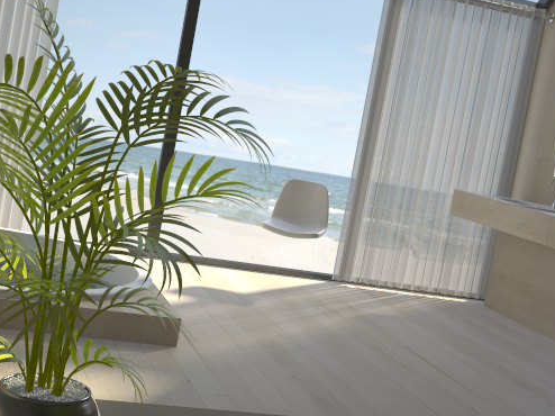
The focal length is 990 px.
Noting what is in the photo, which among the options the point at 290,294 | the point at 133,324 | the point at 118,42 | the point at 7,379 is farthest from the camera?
the point at 118,42

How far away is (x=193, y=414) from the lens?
138 inches

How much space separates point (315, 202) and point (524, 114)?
5.59 ft

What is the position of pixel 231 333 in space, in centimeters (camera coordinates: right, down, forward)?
(-22, 60, 476)

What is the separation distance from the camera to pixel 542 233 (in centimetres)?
573

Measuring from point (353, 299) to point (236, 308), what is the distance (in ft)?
3.82

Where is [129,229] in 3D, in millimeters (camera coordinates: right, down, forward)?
(-368, 54, 2474)

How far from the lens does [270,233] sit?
17088 mm

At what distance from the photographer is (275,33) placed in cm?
1671

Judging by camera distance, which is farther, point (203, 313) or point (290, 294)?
point (290, 294)

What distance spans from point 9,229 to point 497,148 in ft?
11.0

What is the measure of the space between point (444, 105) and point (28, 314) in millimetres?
3621

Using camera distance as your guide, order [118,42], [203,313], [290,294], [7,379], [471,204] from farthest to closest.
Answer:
1. [118,42]
2. [471,204]
3. [290,294]
4. [203,313]
5. [7,379]

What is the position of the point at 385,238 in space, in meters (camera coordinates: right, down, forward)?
(0.74, 0.21, 6.78)

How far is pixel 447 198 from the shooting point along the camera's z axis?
22.5ft

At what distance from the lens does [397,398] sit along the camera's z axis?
414cm

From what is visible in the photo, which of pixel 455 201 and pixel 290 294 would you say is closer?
pixel 290 294

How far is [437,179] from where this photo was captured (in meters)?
6.85

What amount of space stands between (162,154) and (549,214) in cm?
243

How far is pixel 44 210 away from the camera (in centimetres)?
251

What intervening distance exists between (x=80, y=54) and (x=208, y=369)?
12.9 metres

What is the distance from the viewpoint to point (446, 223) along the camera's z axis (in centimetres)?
692

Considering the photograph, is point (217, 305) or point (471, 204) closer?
point (217, 305)
